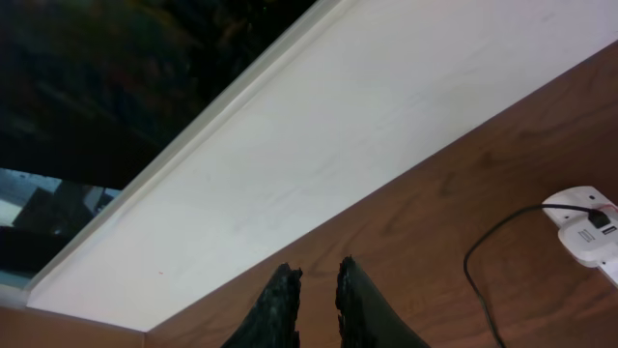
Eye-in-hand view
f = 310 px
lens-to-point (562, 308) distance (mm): 398
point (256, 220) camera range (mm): 716
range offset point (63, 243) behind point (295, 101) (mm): 276
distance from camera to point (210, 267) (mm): 820
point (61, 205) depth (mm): 802
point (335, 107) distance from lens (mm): 544
